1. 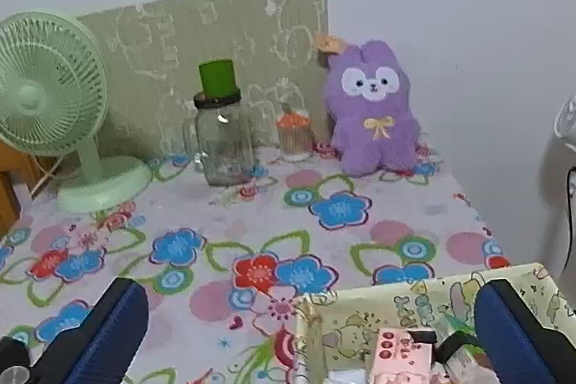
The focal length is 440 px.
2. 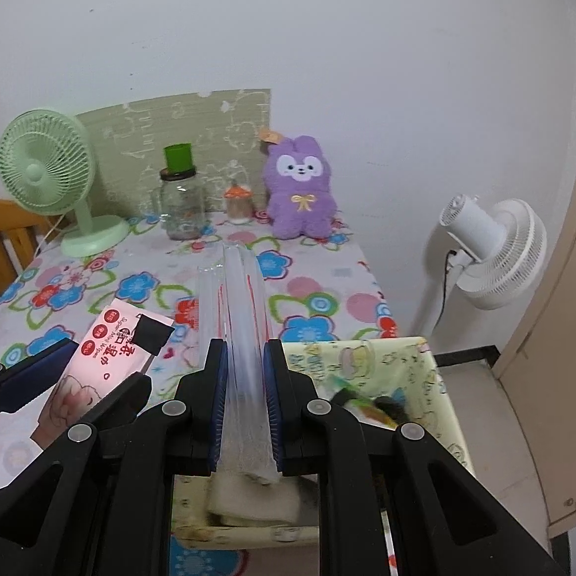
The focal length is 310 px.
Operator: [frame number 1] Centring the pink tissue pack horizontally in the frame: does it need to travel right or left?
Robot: left
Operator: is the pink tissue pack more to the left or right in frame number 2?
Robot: left
